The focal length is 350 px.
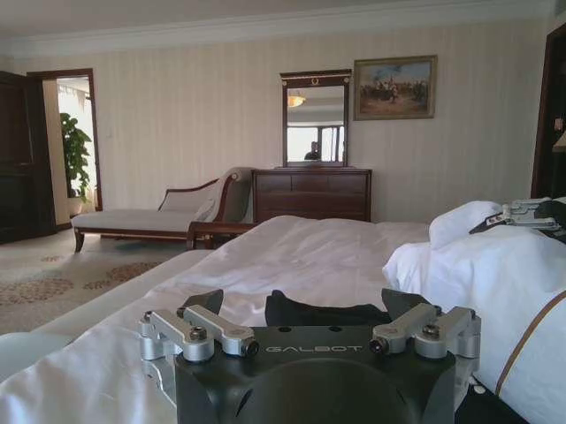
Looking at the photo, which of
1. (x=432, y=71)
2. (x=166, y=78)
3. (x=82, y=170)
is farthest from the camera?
(x=82, y=170)

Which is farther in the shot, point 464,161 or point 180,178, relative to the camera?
point 180,178

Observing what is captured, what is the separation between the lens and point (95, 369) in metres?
0.47

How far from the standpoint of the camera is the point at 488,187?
10.981 feet

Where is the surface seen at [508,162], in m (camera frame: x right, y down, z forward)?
(2.123, -0.509, 3.284)

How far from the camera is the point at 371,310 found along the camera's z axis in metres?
0.59

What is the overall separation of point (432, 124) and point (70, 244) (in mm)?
3950

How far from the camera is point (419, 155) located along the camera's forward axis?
11.251ft

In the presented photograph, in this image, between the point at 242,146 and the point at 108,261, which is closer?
the point at 108,261

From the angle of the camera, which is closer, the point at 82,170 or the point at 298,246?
the point at 298,246

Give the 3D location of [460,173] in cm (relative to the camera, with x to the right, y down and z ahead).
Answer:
(170.7, -41.9, 338.0)

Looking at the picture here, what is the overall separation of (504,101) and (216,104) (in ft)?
9.25

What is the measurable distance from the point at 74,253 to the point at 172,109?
1790 millimetres

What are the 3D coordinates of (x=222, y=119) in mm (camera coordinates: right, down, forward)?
(-663, -1038, 3735)

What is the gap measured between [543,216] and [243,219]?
3.24m

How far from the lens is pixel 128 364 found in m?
0.50

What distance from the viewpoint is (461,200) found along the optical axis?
3410mm

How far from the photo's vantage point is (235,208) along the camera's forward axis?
333.4 centimetres

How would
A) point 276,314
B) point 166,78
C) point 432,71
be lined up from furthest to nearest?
1. point 166,78
2. point 432,71
3. point 276,314

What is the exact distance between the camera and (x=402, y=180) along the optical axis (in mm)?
3488

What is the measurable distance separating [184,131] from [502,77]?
3.19 meters

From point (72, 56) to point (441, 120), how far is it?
4065 millimetres

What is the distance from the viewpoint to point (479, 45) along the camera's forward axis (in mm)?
3203
